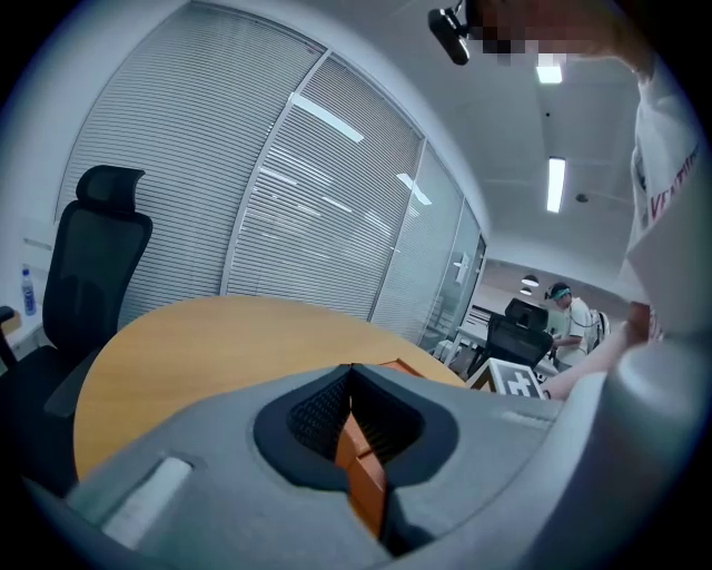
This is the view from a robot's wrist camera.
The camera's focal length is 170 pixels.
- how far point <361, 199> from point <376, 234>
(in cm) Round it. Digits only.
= 28
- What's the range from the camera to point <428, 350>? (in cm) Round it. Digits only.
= 256
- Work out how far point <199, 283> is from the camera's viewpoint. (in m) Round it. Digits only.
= 0.66
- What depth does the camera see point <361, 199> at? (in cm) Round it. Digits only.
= 107
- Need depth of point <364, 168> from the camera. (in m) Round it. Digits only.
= 1.01
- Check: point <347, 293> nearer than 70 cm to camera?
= No.
